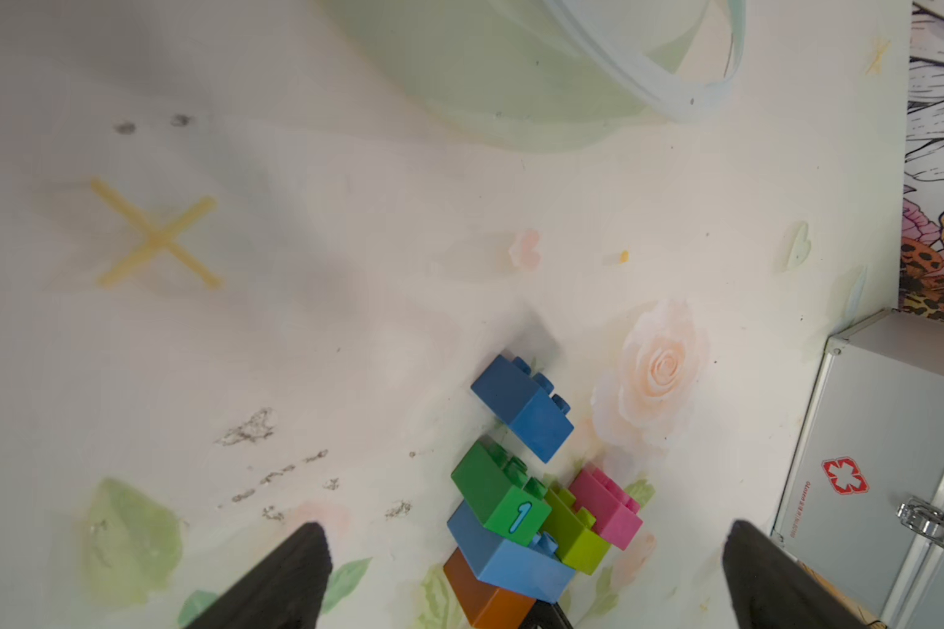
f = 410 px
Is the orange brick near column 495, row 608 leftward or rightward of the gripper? Left
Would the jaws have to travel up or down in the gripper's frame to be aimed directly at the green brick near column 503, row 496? Down
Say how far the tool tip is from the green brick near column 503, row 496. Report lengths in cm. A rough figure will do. 8cm
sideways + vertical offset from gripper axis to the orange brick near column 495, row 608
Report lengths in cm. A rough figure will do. Left by 2cm / down by 11cm
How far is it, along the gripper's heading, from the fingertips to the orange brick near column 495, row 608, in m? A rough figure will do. 0.05m
